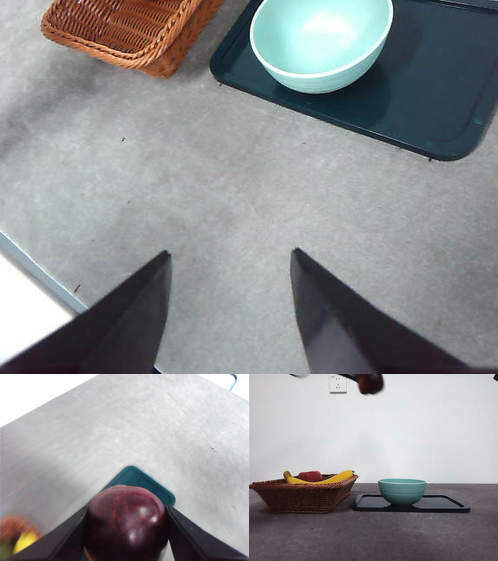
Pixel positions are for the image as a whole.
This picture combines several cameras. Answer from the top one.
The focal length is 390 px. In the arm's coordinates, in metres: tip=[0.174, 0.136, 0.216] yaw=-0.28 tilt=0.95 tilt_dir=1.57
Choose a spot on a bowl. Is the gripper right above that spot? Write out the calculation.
Bowl: pixel (324, 27)
Going straight down, the gripper lands at: (323, 338)
Gap right in the image ≈ 0.036 m
Gap up in the image ≈ 0.278 m
Image right, in the arm's axes = (cos(yaw), sin(yaw)) = (cos(-0.28), sin(-0.28)) = (0.961, -0.276)
Image up, in the arm's axes = (-sin(yaw), cos(yaw)) = (0.276, 0.961)
Move = gap right × image right + gap up × image up = 0.036 × (0.961, -0.276) + 0.278 × (0.276, 0.961) = (0.111, 0.257) m
Target = tip + move = (0.174, 0.136) + (0.111, 0.257) = (0.285, 0.393) m
Length of the move = √(0.111² + 0.257²) = 0.280 m
Lined up (within 0.02 m)? 0.280 ≥ 0.02, so no
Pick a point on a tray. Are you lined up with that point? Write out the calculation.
Tray: pixel (429, 93)
Going straight down, the gripper lands at: (323, 338)
Gap right in the image ≈ 0.112 m
Gap up in the image ≈ 0.189 m
Image right, in the arm's axes = (cos(yaw), sin(yaw)) = (cos(-0.28), sin(-0.28)) = (0.961, -0.276)
Image up, in the arm's axes = (-sin(yaw), cos(yaw)) = (0.276, 0.961)
Move = gap right × image right + gap up × image up = 0.112 × (0.961, -0.276) + 0.189 × (0.276, 0.961) = (0.160, 0.151) m
Target = tip + move = (0.174, 0.136) + (0.160, 0.151) = (0.334, 0.287) m
Length of the move = √(0.160² + 0.151²) = 0.220 m
Lined up (within 0.02 m)? 0.220 ≥ 0.02, so no
